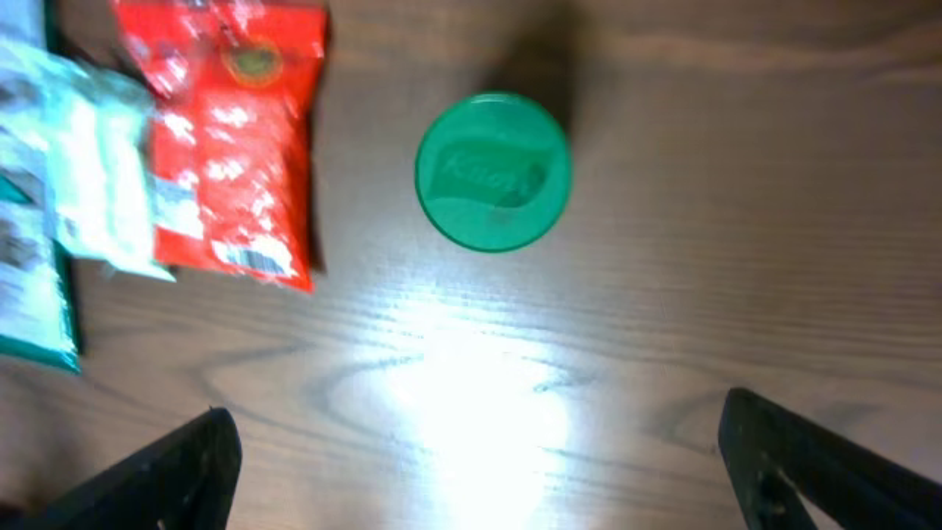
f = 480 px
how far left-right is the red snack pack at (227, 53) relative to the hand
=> Left: 132 mm
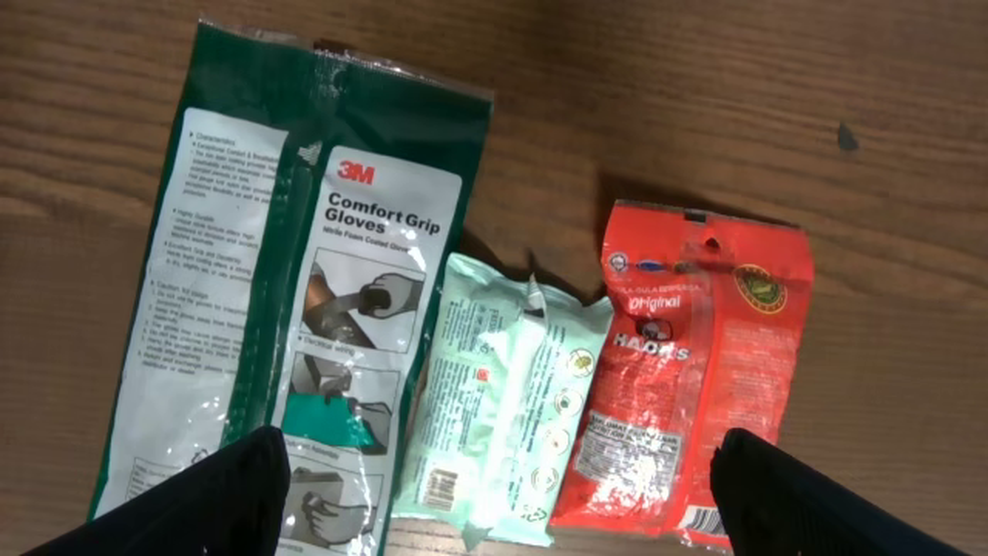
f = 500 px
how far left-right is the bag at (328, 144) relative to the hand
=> Left: 76 mm
